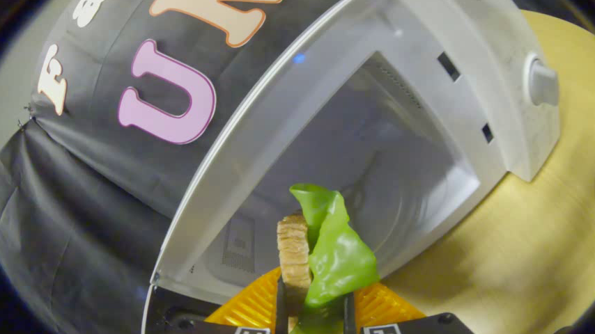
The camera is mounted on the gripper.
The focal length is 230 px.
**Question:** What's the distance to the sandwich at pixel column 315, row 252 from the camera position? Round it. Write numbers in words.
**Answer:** Eleven centimetres.

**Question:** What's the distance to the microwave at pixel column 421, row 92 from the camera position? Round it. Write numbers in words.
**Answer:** Twelve centimetres.

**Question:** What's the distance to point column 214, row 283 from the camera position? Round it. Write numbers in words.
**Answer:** Nineteen centimetres.

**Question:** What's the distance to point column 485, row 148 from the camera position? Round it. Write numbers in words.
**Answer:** Fifteen centimetres.

